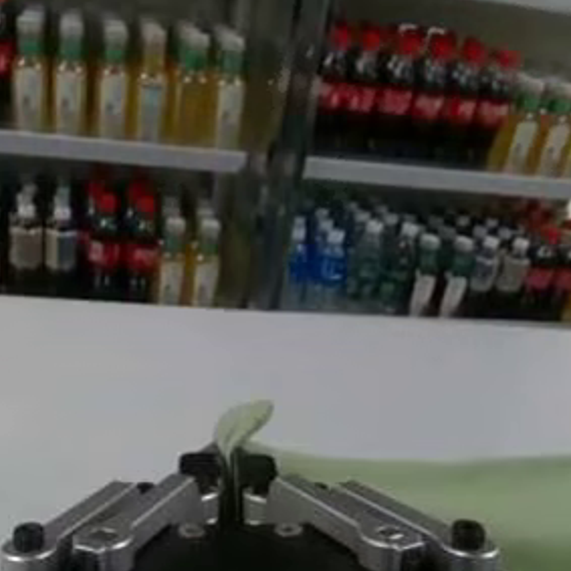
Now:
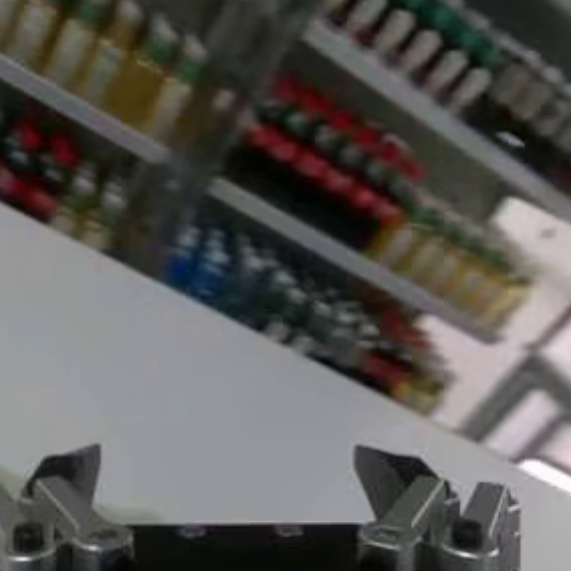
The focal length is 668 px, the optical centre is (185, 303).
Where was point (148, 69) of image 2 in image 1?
[192, 83]
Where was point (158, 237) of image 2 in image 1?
[264, 244]
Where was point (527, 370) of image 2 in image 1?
out of view
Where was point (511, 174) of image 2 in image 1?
out of view
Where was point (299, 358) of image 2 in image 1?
[529, 337]
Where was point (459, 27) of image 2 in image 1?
out of view
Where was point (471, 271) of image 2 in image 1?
out of view
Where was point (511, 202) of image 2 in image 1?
out of view
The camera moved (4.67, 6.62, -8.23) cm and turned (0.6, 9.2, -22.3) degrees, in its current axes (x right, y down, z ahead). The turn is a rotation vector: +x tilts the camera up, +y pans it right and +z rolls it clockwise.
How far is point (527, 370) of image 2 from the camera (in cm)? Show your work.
Match in image 1: out of view, so can't triangulate
Depth by eye ≈ 153.1 cm
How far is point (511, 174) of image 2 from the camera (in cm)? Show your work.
Match in image 1: out of view, so can't triangulate
Depth by eye ≈ 151.9 cm
